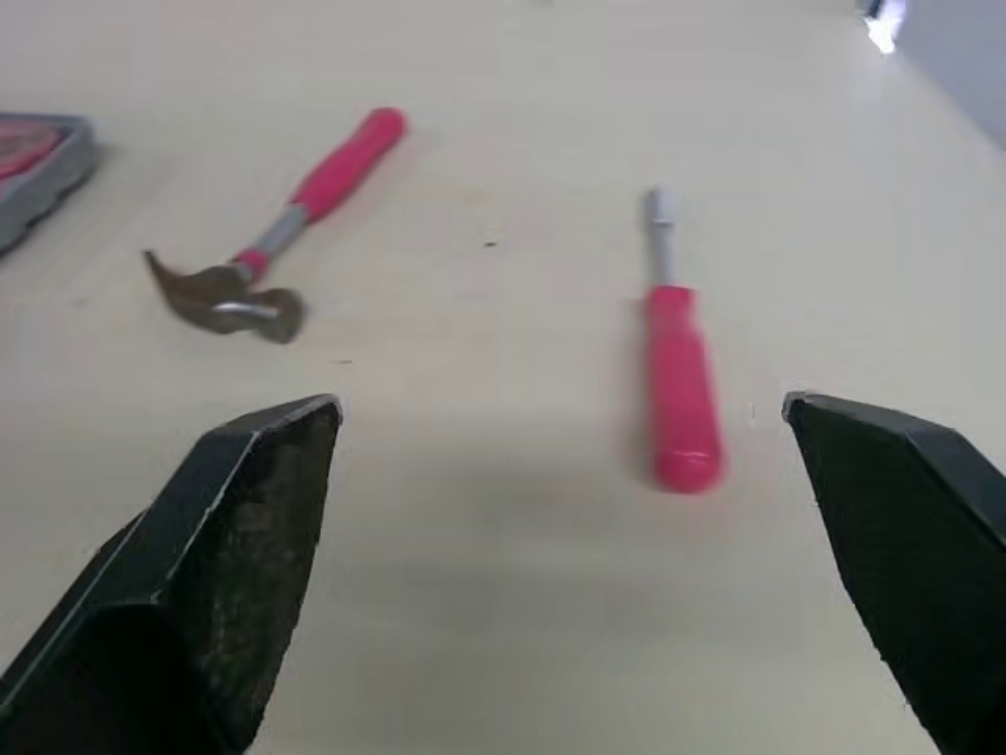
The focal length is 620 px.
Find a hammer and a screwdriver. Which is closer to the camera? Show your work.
Hammer: pixel (214, 299), depth ≈ 23.6 cm
Screwdriver: pixel (682, 412), depth ≈ 18.8 cm
Comparison: 18.8 < 23.6
Closer: screwdriver
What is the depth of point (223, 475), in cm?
6.7
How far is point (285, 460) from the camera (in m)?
0.078
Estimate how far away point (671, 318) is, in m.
0.224
